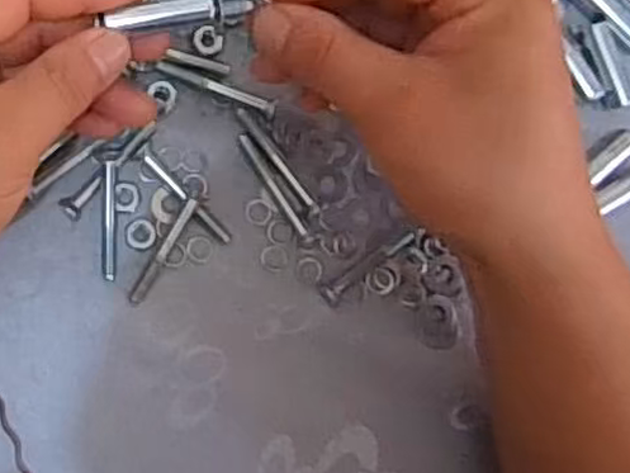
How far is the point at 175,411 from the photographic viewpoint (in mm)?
351

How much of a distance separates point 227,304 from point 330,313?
1.75 inches

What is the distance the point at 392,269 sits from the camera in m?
0.38

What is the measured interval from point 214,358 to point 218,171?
0.265 feet

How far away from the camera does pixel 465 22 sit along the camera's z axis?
28.2cm

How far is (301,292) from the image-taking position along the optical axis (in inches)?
14.53

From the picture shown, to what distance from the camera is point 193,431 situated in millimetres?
352

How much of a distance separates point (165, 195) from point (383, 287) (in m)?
0.10

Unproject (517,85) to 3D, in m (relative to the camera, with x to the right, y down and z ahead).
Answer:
(0.059, -0.047, 0.280)

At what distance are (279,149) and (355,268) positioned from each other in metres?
0.06

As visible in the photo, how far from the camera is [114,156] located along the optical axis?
0.35m

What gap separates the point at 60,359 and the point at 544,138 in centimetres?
20.1

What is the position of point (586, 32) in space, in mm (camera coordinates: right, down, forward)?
(116, -92, 413)

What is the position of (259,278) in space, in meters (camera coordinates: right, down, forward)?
(-0.026, 0.018, 0.365)

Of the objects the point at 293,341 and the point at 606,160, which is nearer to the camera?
the point at 293,341

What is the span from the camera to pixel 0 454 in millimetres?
327

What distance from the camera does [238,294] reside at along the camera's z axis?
1.188ft

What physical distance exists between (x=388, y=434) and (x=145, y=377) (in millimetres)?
106

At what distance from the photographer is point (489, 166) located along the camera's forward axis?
11.20 inches
